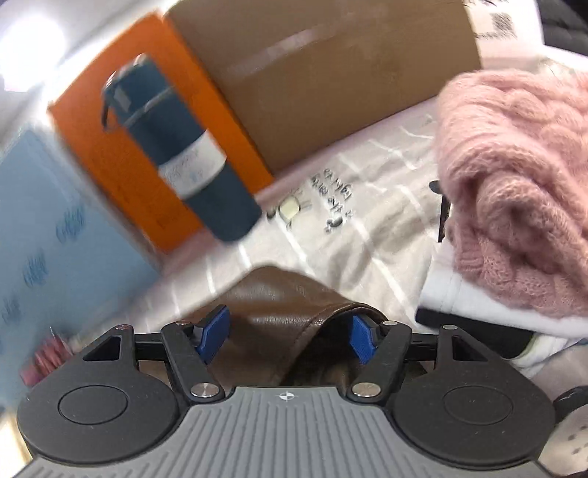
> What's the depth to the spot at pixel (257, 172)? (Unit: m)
0.350 meters
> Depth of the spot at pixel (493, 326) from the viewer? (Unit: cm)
9.9 centimeters
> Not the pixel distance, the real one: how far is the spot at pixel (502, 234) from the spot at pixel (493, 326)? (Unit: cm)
4.8 centimeters
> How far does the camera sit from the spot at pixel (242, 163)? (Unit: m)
0.336 meters
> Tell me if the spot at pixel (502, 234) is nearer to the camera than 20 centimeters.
yes
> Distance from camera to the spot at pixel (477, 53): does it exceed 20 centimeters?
yes
